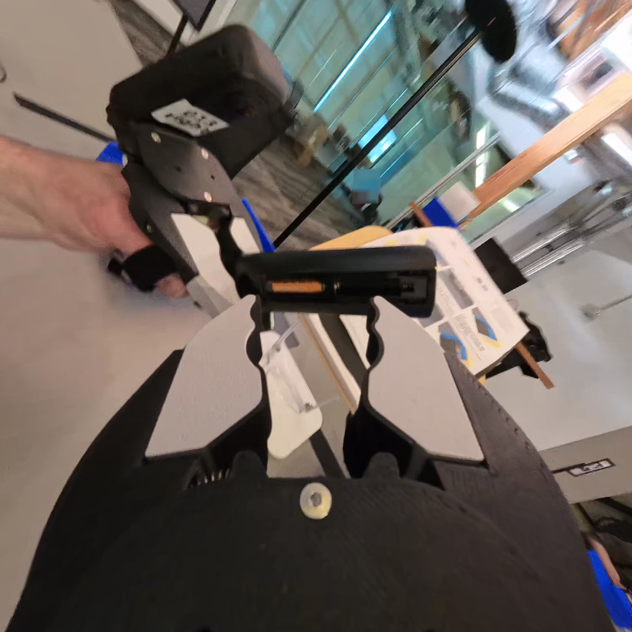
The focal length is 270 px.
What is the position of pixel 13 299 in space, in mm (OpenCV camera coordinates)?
(-342, -19, 299)

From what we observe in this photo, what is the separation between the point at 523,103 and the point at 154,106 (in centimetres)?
401.2

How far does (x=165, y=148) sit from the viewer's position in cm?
17.0

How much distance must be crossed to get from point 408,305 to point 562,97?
3311 mm

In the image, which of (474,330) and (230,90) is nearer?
(230,90)

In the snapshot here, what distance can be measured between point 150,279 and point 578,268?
483.4 cm

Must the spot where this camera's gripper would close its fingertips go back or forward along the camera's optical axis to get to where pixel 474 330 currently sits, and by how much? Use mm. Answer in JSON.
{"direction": "forward", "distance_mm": 317}

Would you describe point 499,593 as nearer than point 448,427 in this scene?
Yes

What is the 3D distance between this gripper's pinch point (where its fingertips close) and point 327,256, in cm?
3.6

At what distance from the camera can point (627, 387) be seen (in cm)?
327.0

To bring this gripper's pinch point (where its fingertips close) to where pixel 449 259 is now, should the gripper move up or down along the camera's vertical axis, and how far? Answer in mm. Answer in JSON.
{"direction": "up", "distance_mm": 104}

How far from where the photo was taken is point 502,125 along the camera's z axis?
127.59 inches

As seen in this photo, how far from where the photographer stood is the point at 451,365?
86mm

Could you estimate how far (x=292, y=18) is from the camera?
4149mm

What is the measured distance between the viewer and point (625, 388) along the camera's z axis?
10.760 ft

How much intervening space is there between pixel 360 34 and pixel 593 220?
4948 millimetres

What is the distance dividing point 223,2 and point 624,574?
7.140 metres

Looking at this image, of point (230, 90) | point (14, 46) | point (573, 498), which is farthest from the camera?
point (573, 498)

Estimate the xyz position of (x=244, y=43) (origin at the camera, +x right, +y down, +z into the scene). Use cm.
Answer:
(-3.5, -13.5, 13.1)

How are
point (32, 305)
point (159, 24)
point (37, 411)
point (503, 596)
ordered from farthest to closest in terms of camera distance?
point (159, 24)
point (32, 305)
point (37, 411)
point (503, 596)

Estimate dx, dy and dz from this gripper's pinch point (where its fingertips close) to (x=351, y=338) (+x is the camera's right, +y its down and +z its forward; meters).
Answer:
(0.055, 0.045, 0.272)

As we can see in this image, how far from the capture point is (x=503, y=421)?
6.9cm

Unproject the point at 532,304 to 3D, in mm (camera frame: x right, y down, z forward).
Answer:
(3001, -162, 3683)

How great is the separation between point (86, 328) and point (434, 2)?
5280mm

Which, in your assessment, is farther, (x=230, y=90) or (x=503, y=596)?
(x=230, y=90)

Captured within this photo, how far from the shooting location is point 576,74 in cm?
211.0

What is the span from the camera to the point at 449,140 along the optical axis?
402.1 cm
